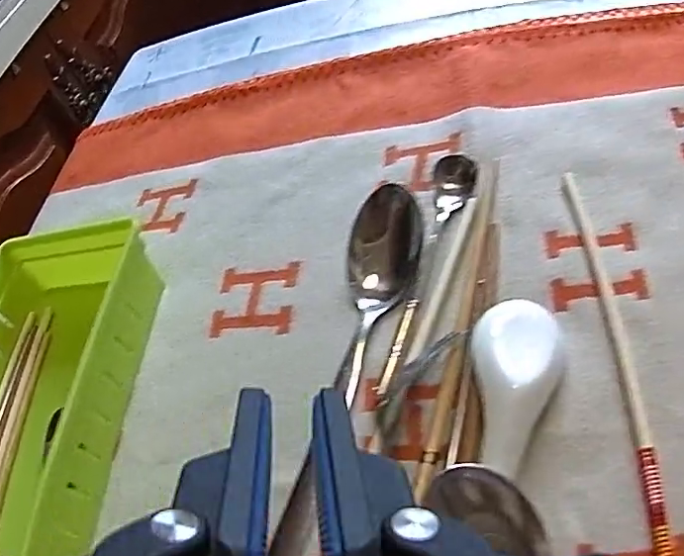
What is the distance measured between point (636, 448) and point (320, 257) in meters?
0.187

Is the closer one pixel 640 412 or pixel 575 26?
pixel 640 412

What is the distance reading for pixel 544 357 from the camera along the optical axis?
0.767ft

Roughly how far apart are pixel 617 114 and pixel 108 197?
1.152 ft

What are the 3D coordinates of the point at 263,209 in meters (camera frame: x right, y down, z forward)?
(-0.047, -0.041, 0.360)

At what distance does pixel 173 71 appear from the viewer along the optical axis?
516 millimetres

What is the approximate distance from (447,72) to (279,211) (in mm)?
147

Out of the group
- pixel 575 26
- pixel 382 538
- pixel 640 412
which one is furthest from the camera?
pixel 575 26

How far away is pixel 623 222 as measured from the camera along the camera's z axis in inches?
10.87

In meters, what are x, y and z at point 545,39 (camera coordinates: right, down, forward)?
(0.141, -0.160, 0.372)

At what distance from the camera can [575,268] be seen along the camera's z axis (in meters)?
0.271

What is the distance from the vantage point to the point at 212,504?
86 millimetres

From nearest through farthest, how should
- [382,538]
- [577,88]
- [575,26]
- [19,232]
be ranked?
[382,538]
[577,88]
[575,26]
[19,232]

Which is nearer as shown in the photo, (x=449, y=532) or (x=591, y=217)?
(x=449, y=532)

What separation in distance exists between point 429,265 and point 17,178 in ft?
1.595

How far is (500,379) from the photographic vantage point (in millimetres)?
233

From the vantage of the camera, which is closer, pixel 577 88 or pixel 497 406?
pixel 497 406

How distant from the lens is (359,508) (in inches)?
3.38

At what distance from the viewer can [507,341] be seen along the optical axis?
0.245m

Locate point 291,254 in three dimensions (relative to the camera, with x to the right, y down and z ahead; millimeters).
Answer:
(-28, -13, 331)

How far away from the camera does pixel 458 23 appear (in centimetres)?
42.1

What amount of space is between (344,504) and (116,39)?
0.811 meters

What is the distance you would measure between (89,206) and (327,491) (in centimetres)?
39.2
